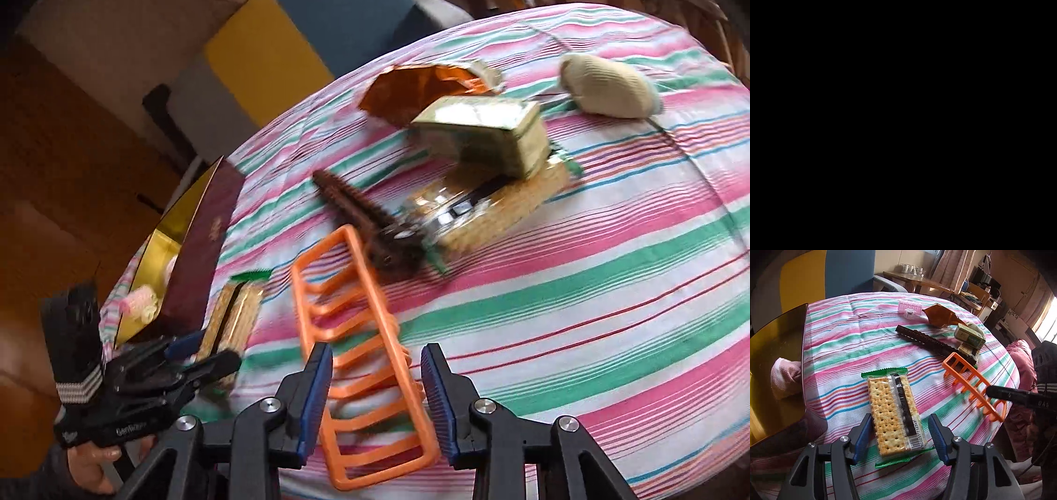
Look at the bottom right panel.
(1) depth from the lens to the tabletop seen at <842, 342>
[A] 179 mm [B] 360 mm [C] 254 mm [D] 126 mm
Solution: [A] 179 mm
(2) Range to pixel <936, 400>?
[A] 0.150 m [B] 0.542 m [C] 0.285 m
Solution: [A] 0.150 m
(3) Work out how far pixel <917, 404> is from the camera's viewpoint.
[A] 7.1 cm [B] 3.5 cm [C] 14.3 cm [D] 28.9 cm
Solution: [C] 14.3 cm
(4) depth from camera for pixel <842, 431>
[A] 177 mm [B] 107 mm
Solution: [B] 107 mm
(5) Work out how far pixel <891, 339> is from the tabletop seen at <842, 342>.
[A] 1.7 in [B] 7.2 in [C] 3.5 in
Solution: [C] 3.5 in
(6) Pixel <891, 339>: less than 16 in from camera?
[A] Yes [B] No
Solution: [A] Yes
